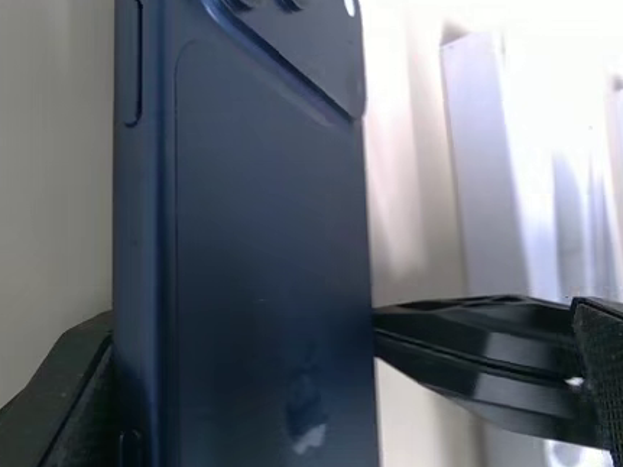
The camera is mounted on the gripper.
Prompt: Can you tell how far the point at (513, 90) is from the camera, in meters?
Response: 0.207 m

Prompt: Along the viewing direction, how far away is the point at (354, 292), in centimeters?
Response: 12.2 cm

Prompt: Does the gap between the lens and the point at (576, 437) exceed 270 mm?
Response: No

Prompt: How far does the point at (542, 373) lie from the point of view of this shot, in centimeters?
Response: 12.2 cm

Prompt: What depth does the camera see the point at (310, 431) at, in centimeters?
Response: 10.4 cm

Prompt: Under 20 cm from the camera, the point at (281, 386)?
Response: Yes

